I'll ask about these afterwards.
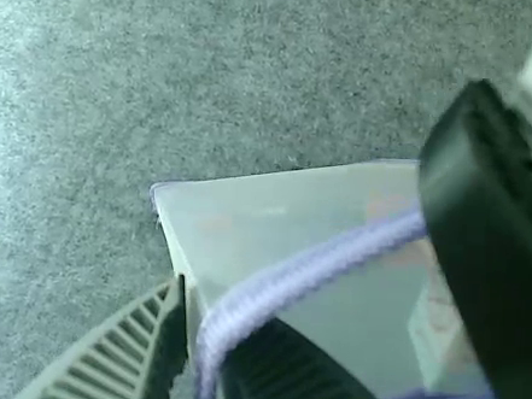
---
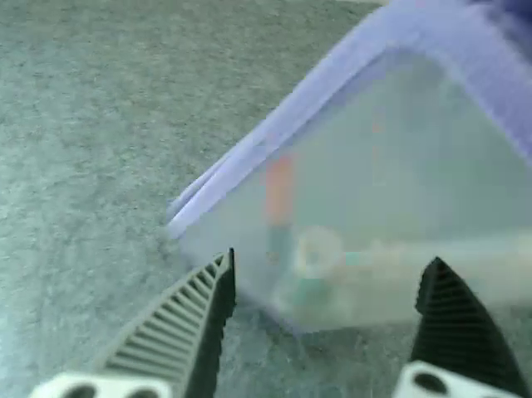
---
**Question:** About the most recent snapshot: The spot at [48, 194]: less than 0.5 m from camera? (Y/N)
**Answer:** Y

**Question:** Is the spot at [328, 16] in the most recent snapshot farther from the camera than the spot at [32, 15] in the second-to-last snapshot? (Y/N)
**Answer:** Y

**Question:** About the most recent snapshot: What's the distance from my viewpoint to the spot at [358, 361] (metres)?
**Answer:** Roughly 0.276 m

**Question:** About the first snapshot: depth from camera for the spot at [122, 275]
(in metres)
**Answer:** Roughly 0.278 m

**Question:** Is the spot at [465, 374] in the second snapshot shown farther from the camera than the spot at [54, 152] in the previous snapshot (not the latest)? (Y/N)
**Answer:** N

